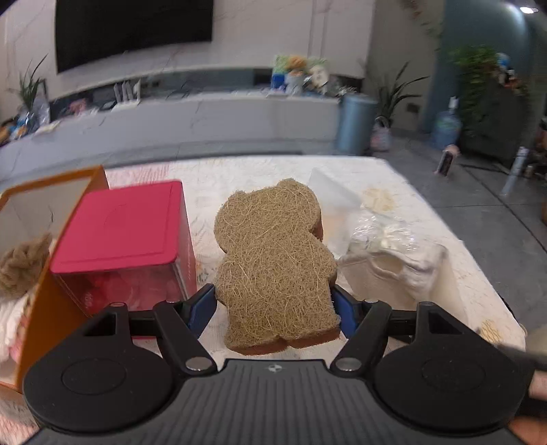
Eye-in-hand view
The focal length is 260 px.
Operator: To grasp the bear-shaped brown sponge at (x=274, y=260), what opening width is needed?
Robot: The real-world width of the bear-shaped brown sponge at (x=274, y=260) is close to 2.4 inches.
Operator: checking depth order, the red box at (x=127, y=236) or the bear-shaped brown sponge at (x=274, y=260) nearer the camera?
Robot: Between the red box at (x=127, y=236) and the bear-shaped brown sponge at (x=274, y=260), the one that comes first in depth is the bear-shaped brown sponge.
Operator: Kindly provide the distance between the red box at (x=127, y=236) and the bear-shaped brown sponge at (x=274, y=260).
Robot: The Euclidean distance from the red box at (x=127, y=236) to the bear-shaped brown sponge at (x=274, y=260) measures 4.7 inches.
